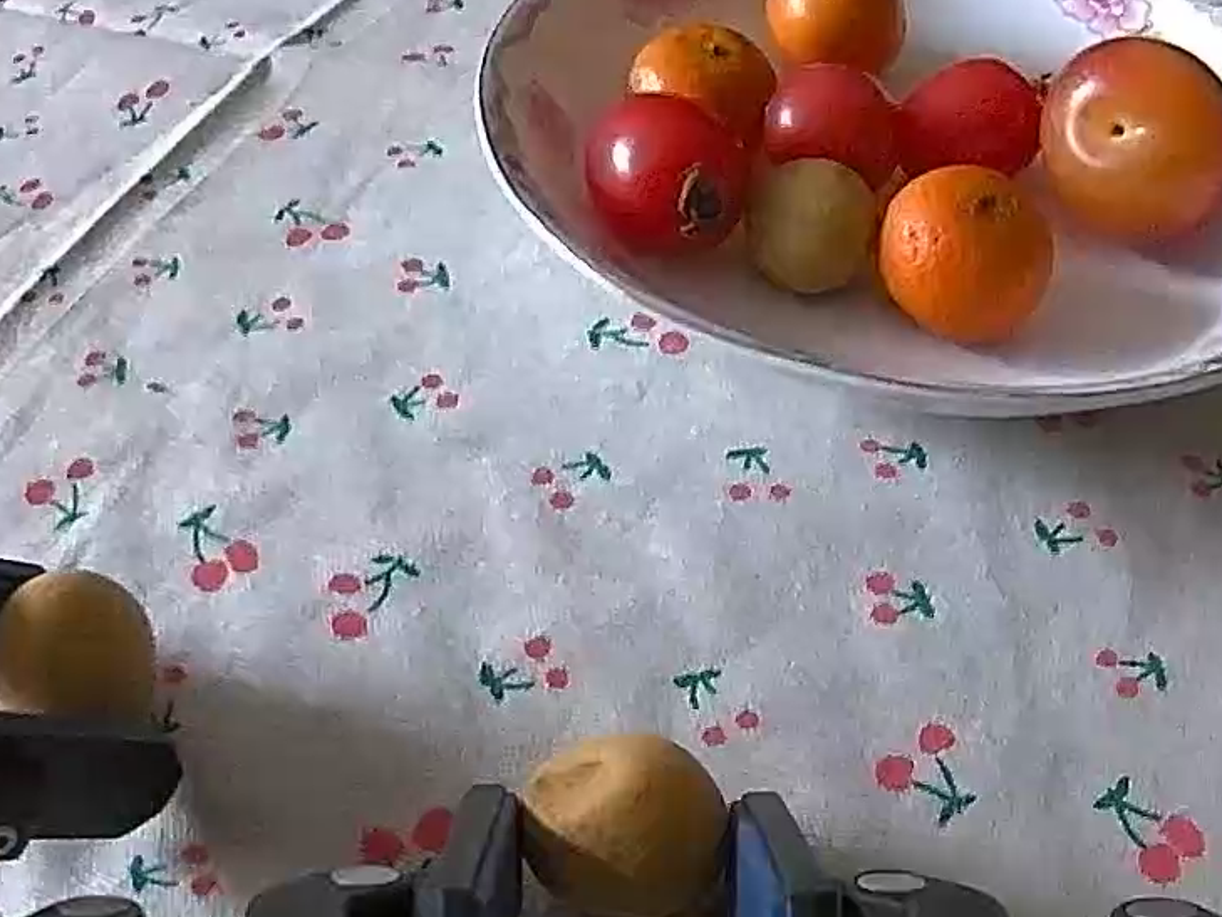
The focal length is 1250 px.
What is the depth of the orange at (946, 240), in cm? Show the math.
Physical size ≈ 3.1 cm
Endpoints: (891, 203), (1038, 301)
Size in pixels = √((1038 - 891)² + (301 - 203)²) = 177 px
Depth = focal length · physical size / size in pixels = 1250 · 3.1 / 177 = 21.9 cm
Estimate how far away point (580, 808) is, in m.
0.14
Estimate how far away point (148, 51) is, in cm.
30.9
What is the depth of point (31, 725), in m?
0.14
